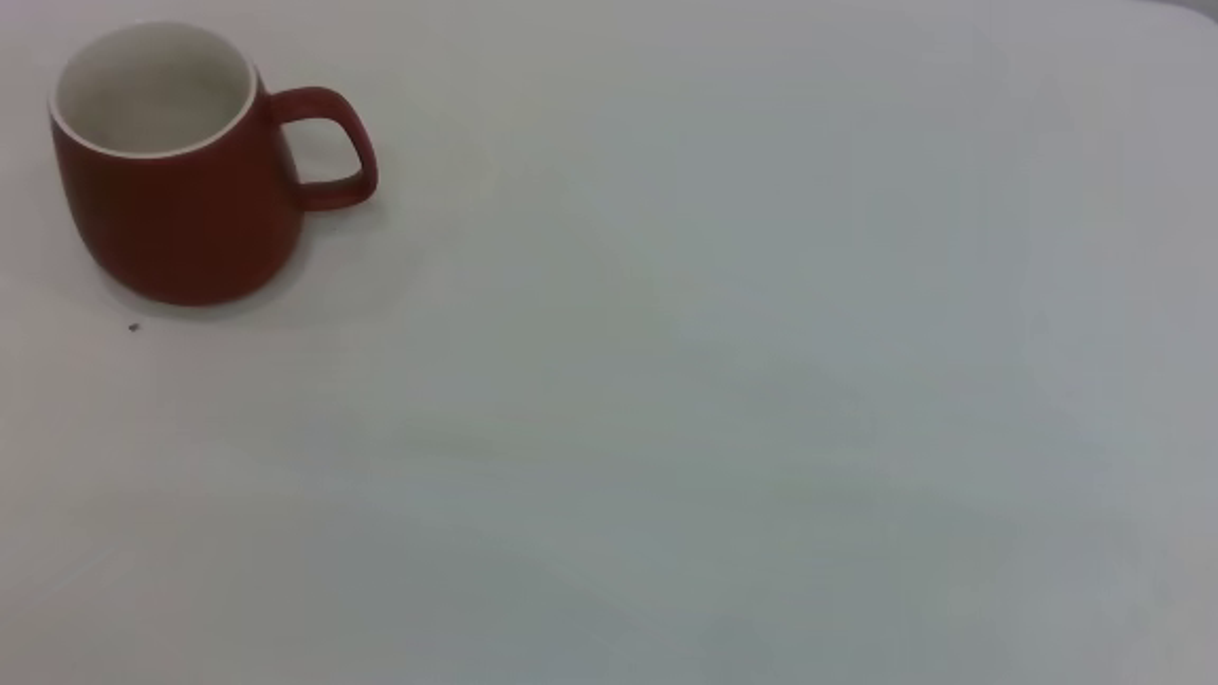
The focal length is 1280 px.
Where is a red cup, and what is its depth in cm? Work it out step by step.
Pixel: (185, 195)
Endpoints: (83, 240), (266, 90)
Apparent span = √((266 - 83)² + (240 - 90)²) = 237 px
Actual span ≈ 10.1 cm
Distance from the camera = focal length · actual span / apparent span = 1280 · 10.1 / 237 = 54.5 cm
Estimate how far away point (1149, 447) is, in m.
0.568
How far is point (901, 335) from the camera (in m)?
0.590
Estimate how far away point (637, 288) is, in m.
0.593
